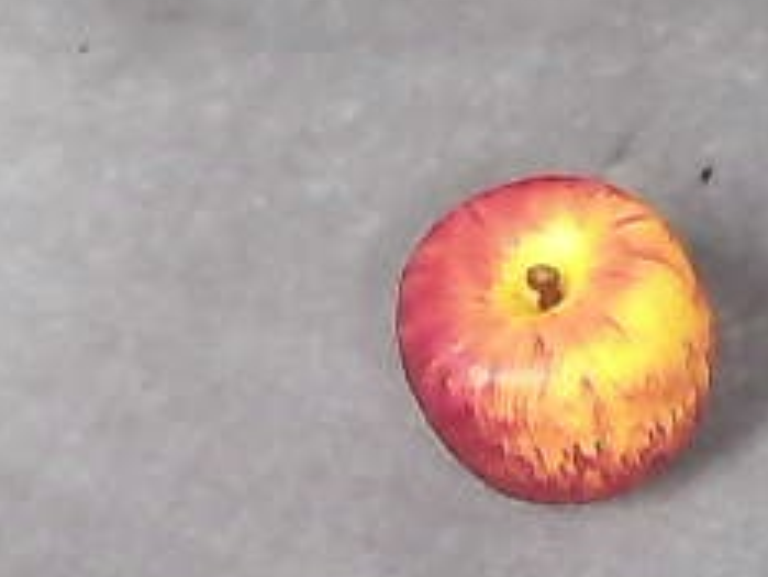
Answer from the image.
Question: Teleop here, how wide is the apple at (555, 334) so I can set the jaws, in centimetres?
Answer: It's about 6.7 centimeters across.

